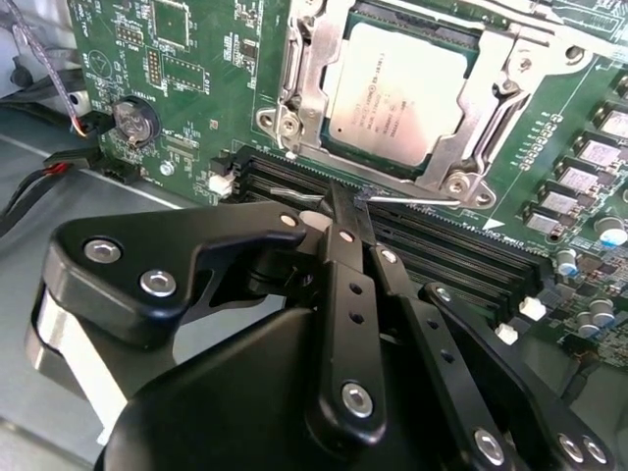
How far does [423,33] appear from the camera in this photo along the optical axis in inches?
4.72

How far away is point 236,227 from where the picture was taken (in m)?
0.099

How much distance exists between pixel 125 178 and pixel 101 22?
76 millimetres

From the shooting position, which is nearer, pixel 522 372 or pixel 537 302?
pixel 522 372

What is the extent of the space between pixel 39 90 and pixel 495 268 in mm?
258

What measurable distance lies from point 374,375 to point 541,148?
10.8 cm

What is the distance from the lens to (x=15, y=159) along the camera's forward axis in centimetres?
21.3

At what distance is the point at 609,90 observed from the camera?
0.383 ft

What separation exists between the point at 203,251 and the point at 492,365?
0.248 feet

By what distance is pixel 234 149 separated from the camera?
0.593 ft

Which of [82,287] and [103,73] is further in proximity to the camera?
[103,73]

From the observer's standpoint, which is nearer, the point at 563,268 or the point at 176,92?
the point at 563,268

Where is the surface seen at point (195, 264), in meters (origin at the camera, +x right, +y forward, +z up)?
(-0.025, 0.082, -0.007)

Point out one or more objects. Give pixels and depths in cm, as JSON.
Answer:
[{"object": "cpu cover", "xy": [305, 69], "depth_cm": 13.9}, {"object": "thin locking lever", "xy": [422, 203], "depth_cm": 16.1}]

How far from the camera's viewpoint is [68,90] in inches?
8.22

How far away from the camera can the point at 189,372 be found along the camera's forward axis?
6.3cm

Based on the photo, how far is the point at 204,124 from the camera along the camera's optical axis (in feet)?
0.581

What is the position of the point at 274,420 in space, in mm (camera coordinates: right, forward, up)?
(-6, 61, -30)
